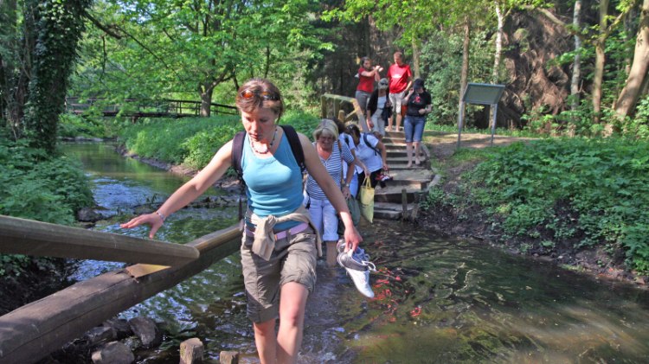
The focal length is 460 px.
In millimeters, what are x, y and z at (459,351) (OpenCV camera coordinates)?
(1308, 1648, 4430)

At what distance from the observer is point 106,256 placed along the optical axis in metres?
2.96

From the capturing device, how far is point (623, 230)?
289 inches

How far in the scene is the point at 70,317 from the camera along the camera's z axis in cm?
325

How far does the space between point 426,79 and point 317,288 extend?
2343 cm

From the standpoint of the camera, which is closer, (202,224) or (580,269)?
(580,269)

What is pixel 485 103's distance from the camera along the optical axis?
1280cm

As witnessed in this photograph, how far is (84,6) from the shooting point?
998 cm

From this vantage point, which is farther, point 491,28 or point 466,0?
point 491,28

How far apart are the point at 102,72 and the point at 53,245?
11.8 m

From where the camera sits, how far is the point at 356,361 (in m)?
4.21

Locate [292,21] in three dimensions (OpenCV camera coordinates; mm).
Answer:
(-1792, -8889, 25172)

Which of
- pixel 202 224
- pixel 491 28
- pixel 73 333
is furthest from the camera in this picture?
pixel 491 28

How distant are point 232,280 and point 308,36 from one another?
72.5 feet

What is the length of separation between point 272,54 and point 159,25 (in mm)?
10985

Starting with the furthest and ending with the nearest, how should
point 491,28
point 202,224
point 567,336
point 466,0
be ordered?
1. point 491,28
2. point 466,0
3. point 202,224
4. point 567,336

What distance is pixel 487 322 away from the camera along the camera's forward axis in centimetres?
515

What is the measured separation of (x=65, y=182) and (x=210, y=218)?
300 centimetres

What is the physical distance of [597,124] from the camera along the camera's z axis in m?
12.1

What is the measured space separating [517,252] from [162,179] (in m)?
13.1

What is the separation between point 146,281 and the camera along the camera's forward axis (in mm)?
4008

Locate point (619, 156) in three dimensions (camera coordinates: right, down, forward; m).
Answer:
(5.67, -0.48, 8.77)

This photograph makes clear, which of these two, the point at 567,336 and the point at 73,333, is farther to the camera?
the point at 567,336
